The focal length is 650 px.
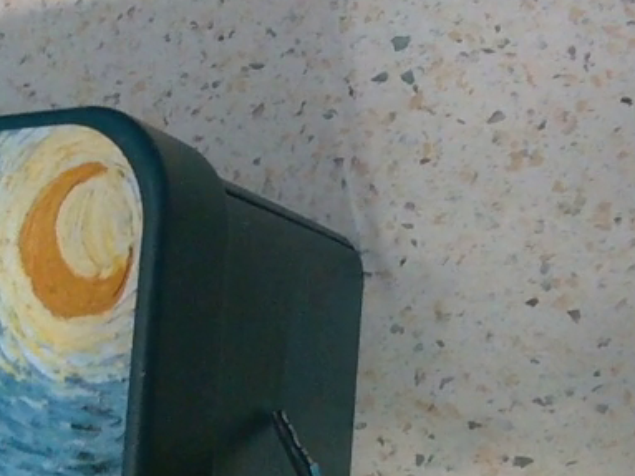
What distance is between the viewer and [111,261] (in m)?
0.080

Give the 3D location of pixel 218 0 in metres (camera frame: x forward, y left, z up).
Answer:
(0.177, 0.026, 0.062)

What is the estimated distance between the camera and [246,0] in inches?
6.83

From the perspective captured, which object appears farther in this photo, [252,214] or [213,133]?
[213,133]

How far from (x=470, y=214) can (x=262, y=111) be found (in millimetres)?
59

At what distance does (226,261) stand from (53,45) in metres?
0.142

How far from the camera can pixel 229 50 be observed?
0.173m

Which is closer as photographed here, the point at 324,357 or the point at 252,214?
the point at 252,214

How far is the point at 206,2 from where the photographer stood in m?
0.179

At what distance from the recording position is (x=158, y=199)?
0.256 ft

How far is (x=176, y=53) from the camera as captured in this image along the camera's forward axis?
18.0 cm

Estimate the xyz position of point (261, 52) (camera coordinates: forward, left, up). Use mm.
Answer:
(169, 14, 46)

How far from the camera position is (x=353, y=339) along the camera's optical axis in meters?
0.141

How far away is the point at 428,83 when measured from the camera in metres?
0.148

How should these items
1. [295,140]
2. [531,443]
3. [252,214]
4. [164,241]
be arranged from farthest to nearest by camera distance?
1. [295,140]
2. [531,443]
3. [252,214]
4. [164,241]

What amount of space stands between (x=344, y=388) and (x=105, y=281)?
69 millimetres

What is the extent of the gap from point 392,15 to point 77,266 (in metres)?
0.103
